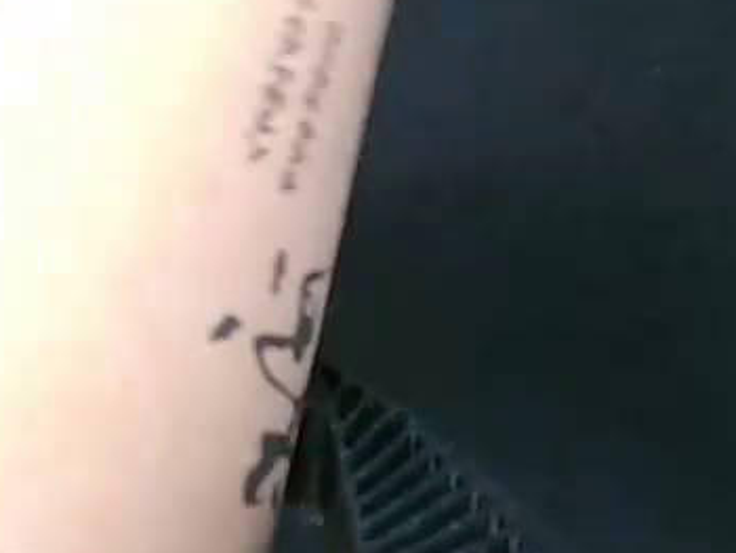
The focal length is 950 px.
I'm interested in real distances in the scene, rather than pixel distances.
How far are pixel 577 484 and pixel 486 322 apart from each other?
6.1 cm

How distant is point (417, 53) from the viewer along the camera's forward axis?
34.0cm

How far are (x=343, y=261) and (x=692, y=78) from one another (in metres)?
0.146

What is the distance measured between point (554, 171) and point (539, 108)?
0.077 ft

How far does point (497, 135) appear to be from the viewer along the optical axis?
0.340 m

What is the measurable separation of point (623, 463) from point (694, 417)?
0.099 ft

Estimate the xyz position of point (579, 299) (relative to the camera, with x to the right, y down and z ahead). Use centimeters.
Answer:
(7.3, 0.8, 33.5)

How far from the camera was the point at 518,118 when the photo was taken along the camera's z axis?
0.341 meters

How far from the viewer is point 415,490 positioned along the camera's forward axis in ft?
0.352

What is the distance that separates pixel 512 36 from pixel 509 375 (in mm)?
122

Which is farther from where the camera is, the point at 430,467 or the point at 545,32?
the point at 545,32

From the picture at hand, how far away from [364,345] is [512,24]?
129mm

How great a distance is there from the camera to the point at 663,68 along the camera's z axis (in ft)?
1.151

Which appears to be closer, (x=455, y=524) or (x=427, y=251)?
(x=455, y=524)

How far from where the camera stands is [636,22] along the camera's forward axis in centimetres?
35.2

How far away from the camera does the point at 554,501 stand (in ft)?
1.067

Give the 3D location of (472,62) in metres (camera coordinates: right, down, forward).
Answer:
(0.037, -0.077, 0.342)

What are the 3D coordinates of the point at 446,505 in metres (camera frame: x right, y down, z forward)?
(0.008, 0.025, 0.105)

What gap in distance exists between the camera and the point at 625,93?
13.69 inches

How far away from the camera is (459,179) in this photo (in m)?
0.336

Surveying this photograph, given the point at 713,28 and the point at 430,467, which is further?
the point at 713,28
